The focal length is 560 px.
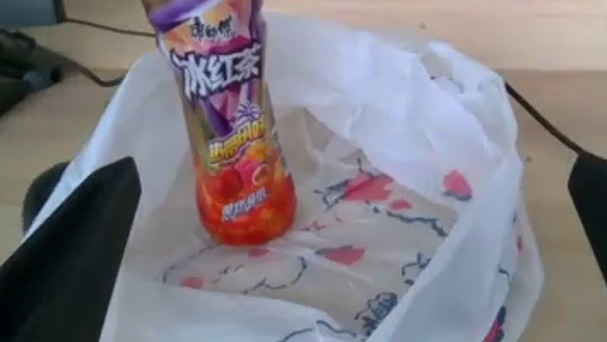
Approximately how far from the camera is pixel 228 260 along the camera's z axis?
1.169ft

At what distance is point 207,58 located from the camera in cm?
30.4

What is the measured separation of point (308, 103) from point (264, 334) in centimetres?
21.8

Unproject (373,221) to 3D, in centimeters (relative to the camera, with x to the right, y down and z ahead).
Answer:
(4.7, 3.4, 37.4)

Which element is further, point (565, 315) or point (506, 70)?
point (506, 70)

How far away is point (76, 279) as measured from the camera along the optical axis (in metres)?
0.091

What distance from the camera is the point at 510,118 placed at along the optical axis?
0.354m

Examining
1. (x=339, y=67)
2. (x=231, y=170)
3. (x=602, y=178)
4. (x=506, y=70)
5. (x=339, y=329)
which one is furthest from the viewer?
(x=506, y=70)

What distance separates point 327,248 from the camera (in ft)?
1.157

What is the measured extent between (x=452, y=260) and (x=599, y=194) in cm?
16.7

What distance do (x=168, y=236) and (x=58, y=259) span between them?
0.287m

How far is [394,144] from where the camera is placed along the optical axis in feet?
1.352

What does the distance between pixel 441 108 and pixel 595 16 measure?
22.7cm

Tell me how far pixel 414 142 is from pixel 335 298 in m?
0.142

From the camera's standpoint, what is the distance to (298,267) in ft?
1.117

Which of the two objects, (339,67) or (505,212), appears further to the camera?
(339,67)

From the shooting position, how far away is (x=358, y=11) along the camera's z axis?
573mm

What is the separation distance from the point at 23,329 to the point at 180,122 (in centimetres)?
34.1

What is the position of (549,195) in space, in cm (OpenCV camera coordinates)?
(16.4, 1.7, 37.0)

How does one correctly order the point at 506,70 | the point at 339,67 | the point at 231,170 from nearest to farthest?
the point at 231,170 → the point at 339,67 → the point at 506,70

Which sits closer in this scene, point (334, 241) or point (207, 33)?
point (207, 33)

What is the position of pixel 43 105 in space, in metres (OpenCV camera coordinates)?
(-0.284, -0.072, 0.631)

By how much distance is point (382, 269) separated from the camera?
329 millimetres
